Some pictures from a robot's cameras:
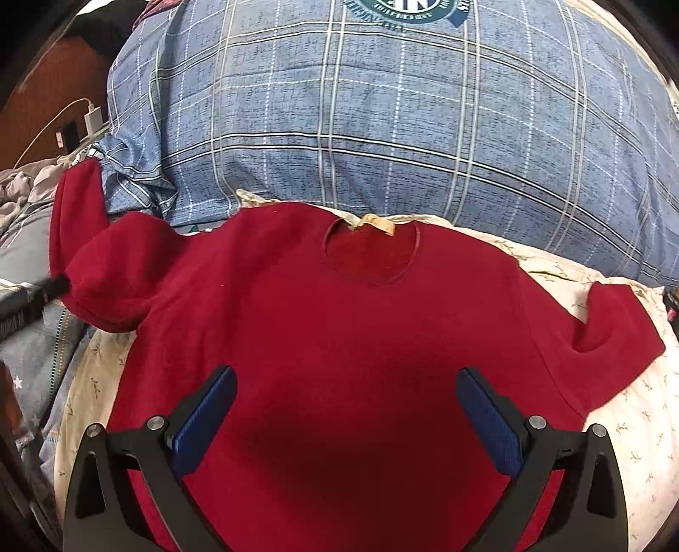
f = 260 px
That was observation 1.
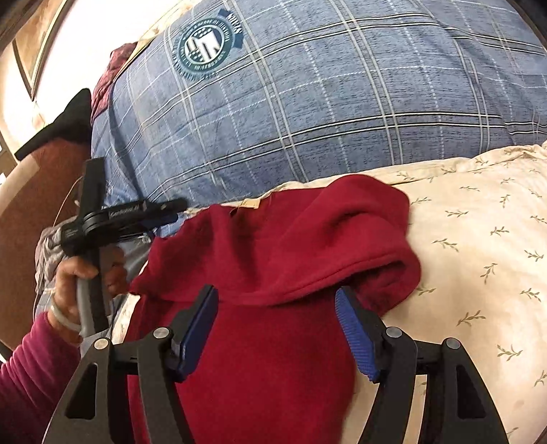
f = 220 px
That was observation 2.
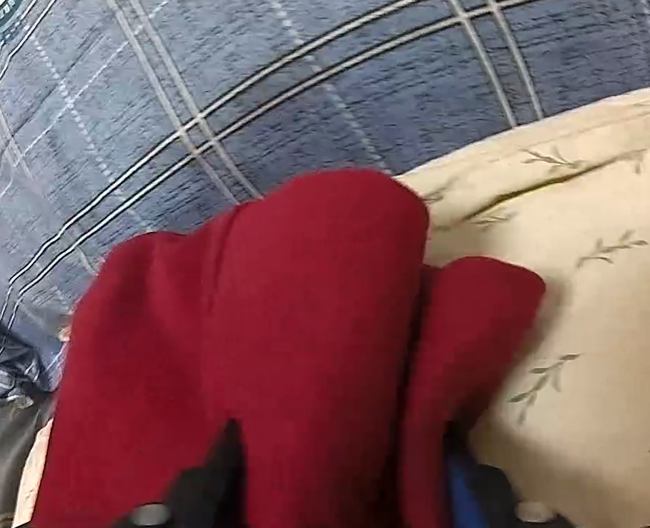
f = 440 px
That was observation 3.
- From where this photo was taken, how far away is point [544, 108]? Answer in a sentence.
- Its depth is about 176mm.
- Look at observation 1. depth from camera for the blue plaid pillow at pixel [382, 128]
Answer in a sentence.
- The blue plaid pillow at pixel [382, 128] sits about 233mm away.
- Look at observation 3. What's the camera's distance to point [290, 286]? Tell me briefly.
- Approximately 116mm.
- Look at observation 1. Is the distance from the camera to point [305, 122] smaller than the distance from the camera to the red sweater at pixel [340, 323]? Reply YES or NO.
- NO.
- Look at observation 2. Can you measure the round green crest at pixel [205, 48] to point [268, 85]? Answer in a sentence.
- I get 146mm.
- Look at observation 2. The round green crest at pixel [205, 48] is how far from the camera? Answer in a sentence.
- The camera is 285mm from the round green crest at pixel [205, 48].
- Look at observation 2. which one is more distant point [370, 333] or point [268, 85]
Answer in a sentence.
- It's point [268, 85].
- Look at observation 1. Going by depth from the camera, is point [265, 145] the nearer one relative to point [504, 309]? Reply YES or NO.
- NO.
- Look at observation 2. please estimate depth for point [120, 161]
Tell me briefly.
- About 443mm.
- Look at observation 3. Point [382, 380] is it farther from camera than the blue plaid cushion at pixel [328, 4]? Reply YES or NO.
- NO.
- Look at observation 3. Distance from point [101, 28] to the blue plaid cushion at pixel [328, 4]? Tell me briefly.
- About 141mm, straight-line.
